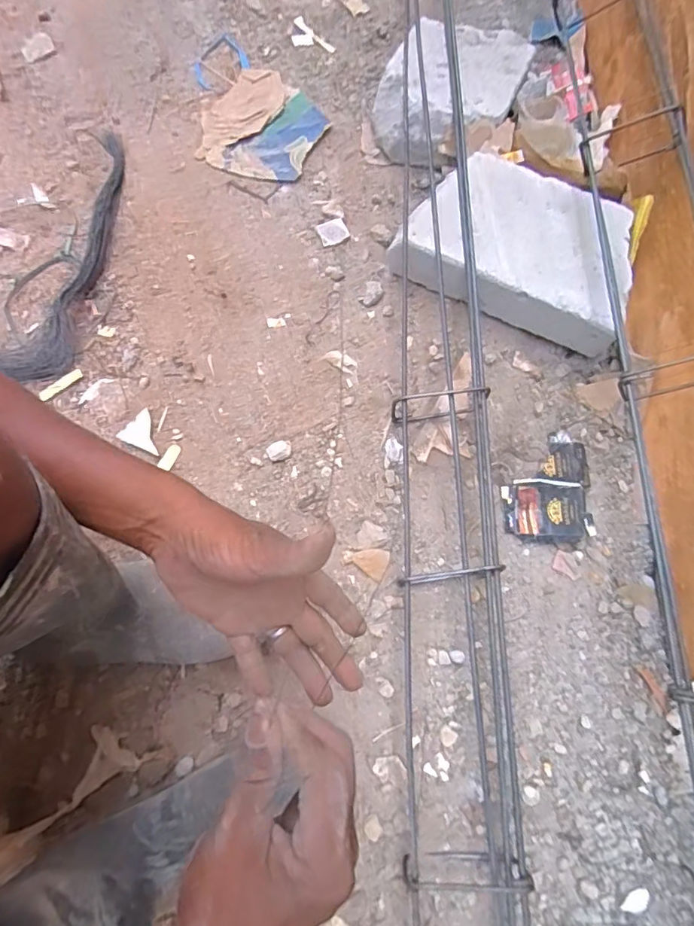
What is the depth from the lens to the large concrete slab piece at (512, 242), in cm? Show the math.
Opposite edges: (411, 213), (628, 299)
Physical span across the view ≈ 32.6 cm
Span in the image = √((628 - 411)² + (299 - 213)²) = 233 px
Focal length ≈ 500 px
Distance = focal length · physical span / span in the image = 500 · 32.6 / 233 = 70.0 cm
